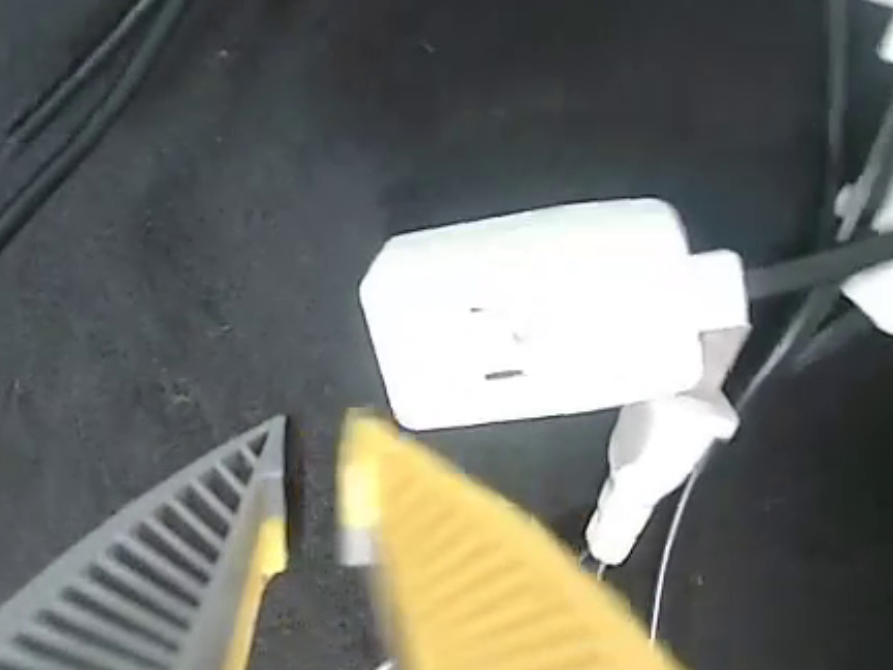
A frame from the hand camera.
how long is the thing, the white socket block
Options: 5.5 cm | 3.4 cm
5.5 cm
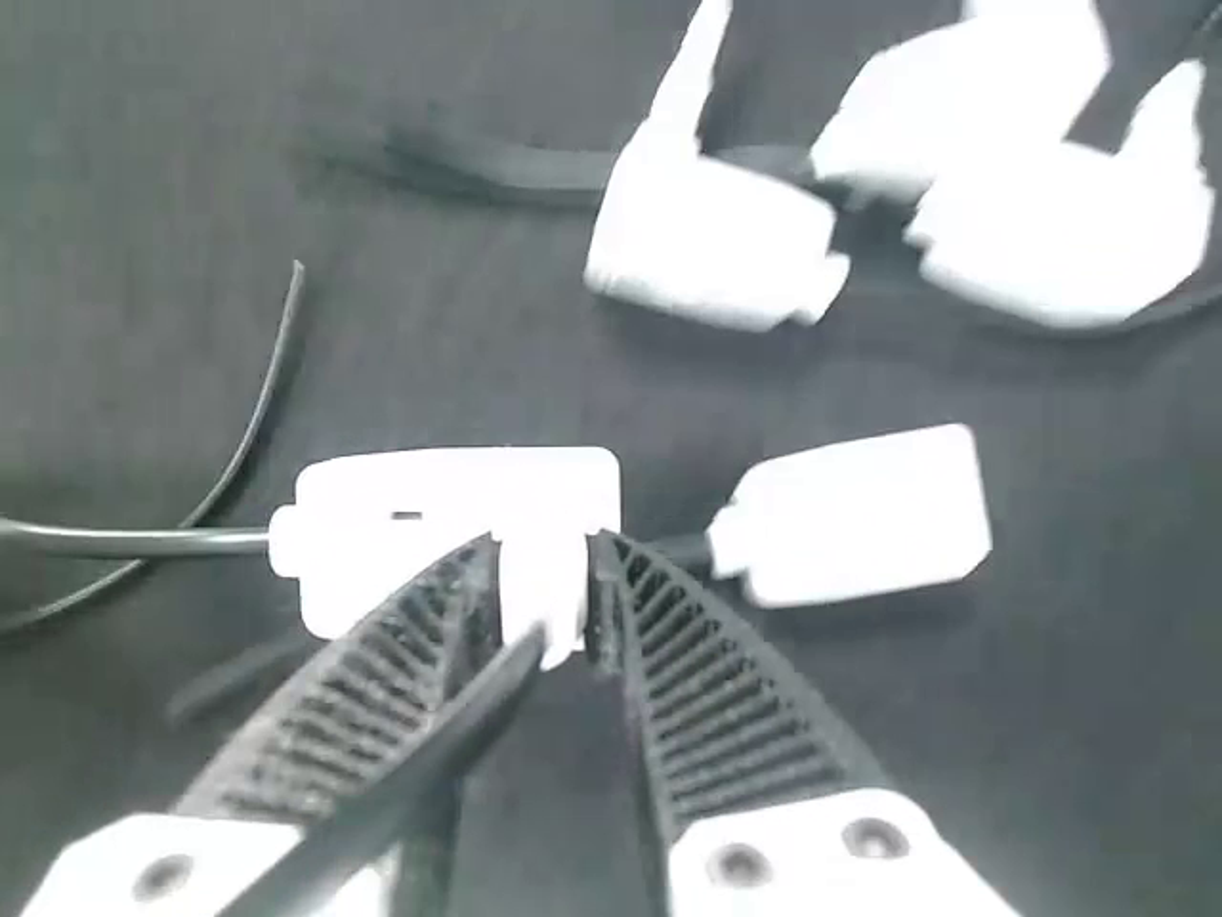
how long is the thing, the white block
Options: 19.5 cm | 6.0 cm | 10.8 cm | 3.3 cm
6.0 cm
